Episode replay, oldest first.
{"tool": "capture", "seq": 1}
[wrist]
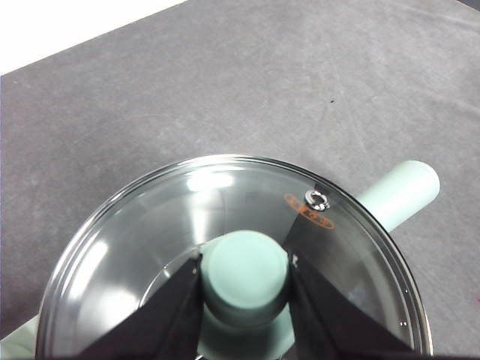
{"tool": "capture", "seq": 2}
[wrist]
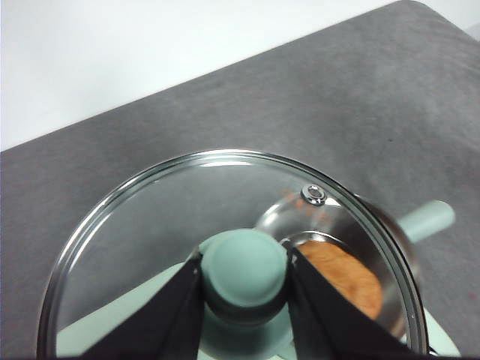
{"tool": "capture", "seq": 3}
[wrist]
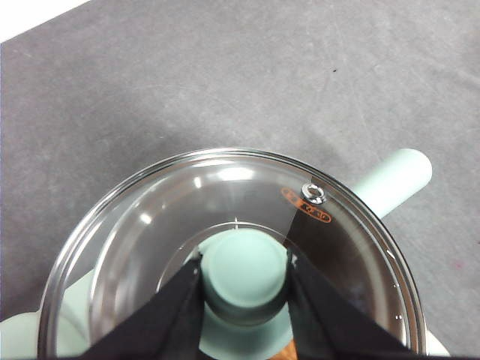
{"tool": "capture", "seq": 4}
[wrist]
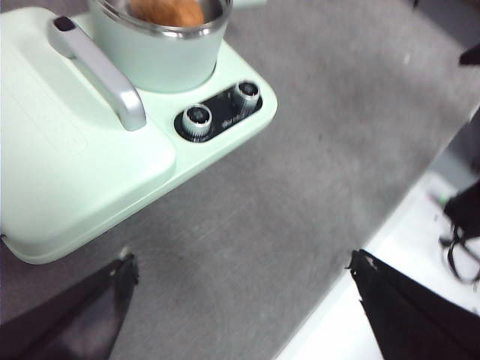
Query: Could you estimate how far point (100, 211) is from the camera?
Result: 303 millimeters
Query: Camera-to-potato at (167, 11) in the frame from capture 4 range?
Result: 383 millimeters
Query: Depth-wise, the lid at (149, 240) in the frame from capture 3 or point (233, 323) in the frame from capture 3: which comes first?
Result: point (233, 323) in the frame from capture 3
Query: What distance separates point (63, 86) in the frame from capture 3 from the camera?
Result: 386 millimeters
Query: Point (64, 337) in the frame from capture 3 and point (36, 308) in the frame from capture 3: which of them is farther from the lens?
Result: point (36, 308) in the frame from capture 3
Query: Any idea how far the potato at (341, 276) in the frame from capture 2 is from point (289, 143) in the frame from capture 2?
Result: 403 millimeters
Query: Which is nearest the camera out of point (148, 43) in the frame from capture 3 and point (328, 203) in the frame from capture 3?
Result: point (328, 203) in the frame from capture 3
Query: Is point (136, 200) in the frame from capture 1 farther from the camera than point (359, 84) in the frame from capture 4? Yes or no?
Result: no
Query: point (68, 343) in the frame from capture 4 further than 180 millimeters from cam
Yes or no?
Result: no
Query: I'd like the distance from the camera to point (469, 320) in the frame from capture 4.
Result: 76 millimeters
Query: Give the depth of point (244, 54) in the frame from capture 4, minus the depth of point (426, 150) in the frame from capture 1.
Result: 183 millimeters
